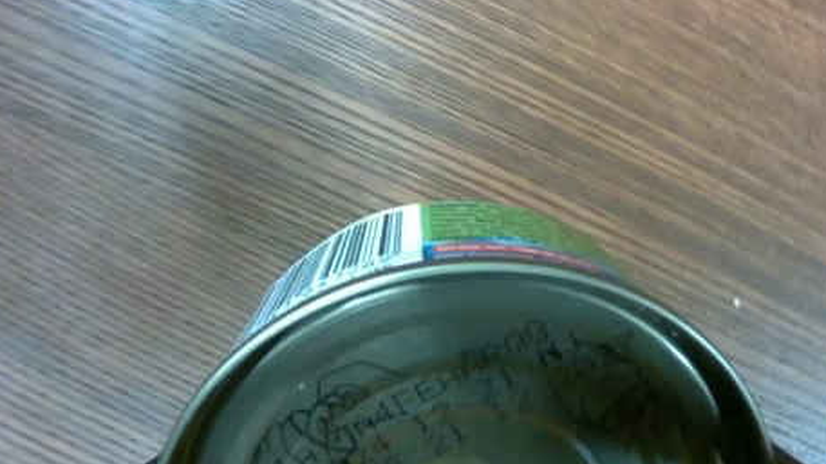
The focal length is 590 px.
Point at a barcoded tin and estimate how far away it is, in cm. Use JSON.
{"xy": [465, 412], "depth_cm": 7.2}
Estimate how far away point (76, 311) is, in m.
0.14
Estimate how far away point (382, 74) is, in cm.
13.9
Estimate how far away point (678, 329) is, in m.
0.07
